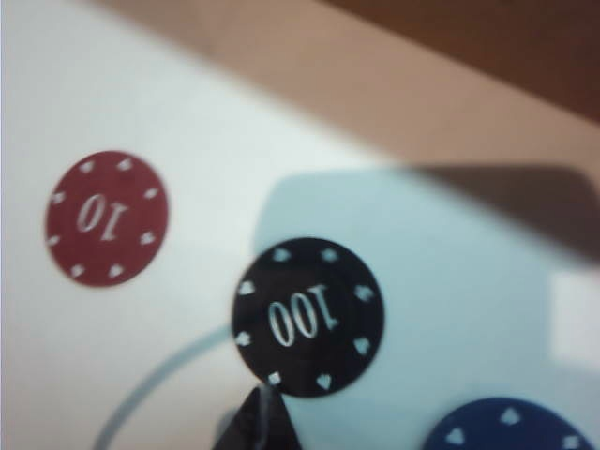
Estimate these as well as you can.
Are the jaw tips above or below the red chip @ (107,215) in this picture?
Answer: Below
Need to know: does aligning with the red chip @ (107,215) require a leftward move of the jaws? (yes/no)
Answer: Yes
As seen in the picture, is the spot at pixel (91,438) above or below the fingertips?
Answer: Below
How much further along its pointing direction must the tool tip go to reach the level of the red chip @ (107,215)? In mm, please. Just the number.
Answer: 42
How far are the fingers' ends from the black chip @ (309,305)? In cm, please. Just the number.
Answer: 2.2
